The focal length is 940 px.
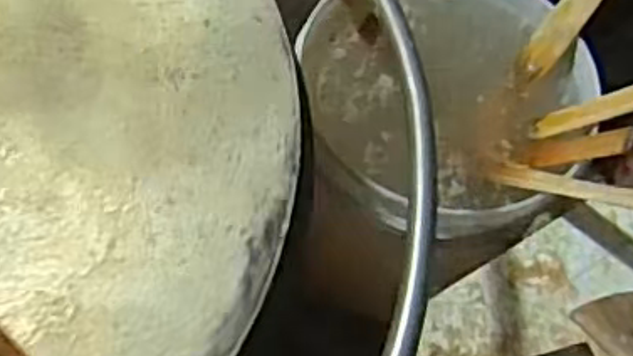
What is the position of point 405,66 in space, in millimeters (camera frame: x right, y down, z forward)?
(65, -82, 688)

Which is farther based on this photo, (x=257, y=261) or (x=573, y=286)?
(x=573, y=286)

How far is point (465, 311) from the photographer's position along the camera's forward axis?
778mm

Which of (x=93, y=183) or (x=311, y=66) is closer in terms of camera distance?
(x=93, y=183)

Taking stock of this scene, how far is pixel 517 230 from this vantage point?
2.690 feet

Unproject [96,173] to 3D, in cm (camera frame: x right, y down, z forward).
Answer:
(-14.1, -0.3, 59.3)

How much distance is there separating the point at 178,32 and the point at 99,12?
59mm

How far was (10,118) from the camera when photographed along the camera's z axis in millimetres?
608

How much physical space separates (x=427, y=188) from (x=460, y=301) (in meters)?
0.17

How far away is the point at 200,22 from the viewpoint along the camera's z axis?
2.158 feet

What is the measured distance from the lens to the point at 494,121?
2.996 feet

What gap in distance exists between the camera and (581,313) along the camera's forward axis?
78.9 cm

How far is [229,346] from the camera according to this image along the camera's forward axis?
0.55 meters

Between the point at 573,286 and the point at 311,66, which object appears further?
the point at 311,66

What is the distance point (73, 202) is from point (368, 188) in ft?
1.05

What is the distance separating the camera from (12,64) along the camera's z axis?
0.63m

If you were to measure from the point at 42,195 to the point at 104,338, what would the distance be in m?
0.10

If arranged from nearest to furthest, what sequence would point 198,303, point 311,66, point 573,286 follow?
1. point 198,303
2. point 573,286
3. point 311,66

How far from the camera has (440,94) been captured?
967 mm

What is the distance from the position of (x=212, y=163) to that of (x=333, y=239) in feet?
0.84

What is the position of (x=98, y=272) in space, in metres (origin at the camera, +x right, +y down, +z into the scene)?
(-0.132, 0.057, 0.565)

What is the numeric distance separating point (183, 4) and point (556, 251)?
1.256 feet

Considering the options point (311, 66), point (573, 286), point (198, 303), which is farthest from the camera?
point (311, 66)
